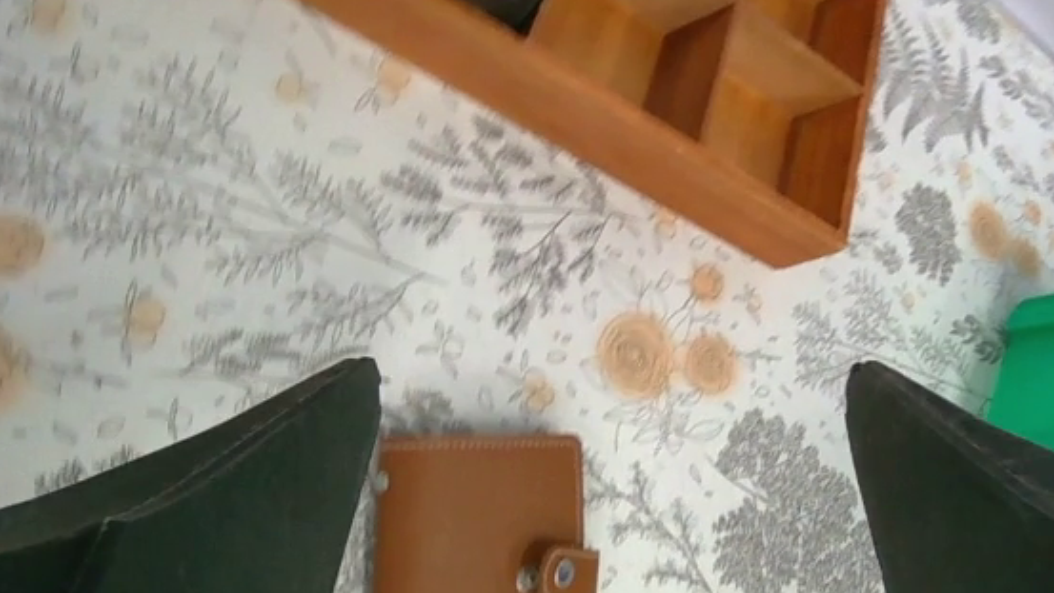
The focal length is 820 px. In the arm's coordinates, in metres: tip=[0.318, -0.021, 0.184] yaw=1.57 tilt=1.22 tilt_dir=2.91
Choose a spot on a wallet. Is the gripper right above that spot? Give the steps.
Wallet: pixel (483, 565)
Spot straight below the gripper: (361, 436)
Offset right in the picture ≈ 0.042 m
Offset up in the picture ≈ -0.044 m
Picture right, in the arm's axes = (cos(yaw), sin(yaw)) = (cos(1.57), sin(1.57)) = (0.001, 1.000)
Picture up, in the arm's axes = (-sin(yaw), cos(yaw)) = (-1.000, 0.001)
Move = offset right * picture right + offset up * picture up = 0.042 * (0.001, 1.000) + (-0.044) * (-1.000, 0.001) = (0.044, 0.042) m
Goal = tip + move = (0.318, -0.021) + (0.044, 0.042) = (0.362, 0.021) m
Distance to move = sqrt(0.044^2 + 0.042^2) = 0.061 m
Lined up (within 0.02 m)? 0.061 >= 0.02, so no
